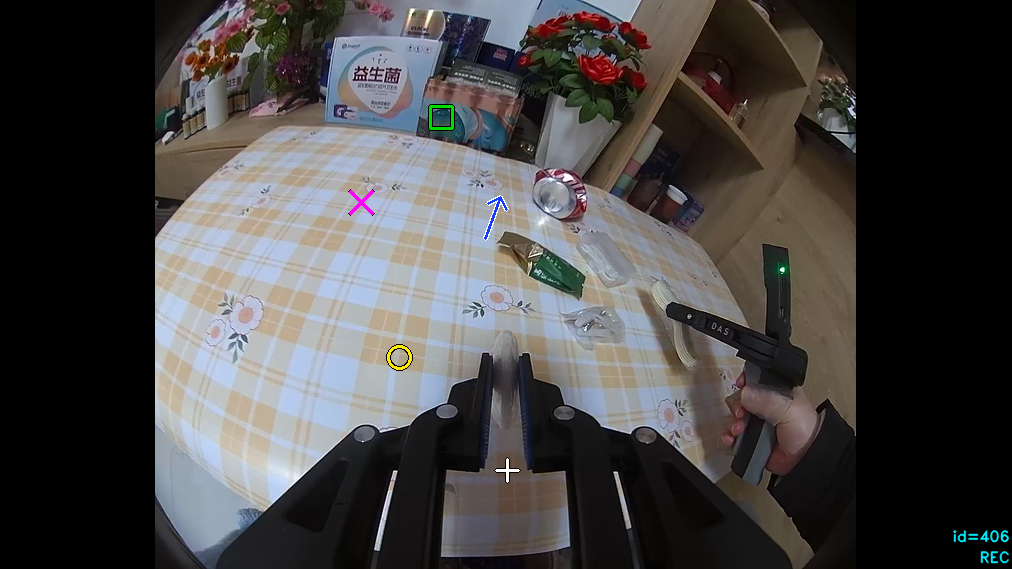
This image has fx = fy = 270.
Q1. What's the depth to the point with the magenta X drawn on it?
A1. 28.0 cm, roughly.

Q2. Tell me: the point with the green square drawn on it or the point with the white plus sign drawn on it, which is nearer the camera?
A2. I'd say the point with the white plus sign drawn on it.

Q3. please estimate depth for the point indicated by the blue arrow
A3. 38.0 cm, roughly.

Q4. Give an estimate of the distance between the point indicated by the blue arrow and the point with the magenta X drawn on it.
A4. Roughly 19.6 cm.

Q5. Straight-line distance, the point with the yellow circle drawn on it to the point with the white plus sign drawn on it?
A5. About 11.5 cm.

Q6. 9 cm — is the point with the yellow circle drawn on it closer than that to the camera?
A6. No

